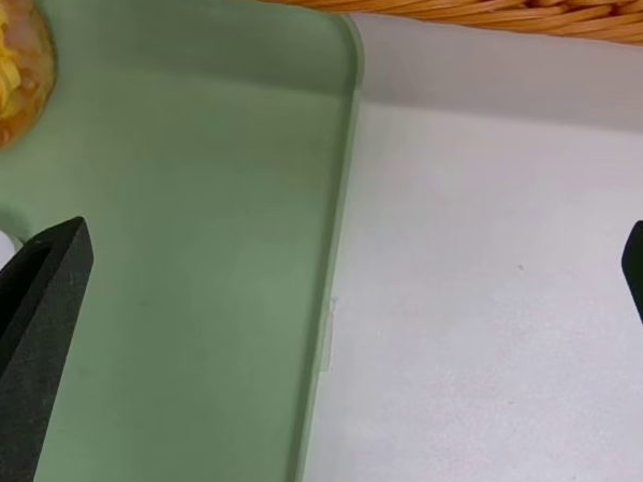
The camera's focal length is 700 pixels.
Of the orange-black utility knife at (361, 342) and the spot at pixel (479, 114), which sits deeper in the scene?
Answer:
Can't see any orange-black utility knife
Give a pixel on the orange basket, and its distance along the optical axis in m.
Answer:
(568, 3), 0.219 meters
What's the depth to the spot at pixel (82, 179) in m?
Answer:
0.299 meters
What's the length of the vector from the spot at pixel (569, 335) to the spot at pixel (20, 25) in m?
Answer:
0.256 meters
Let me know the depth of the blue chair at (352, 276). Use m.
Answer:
Not in the image
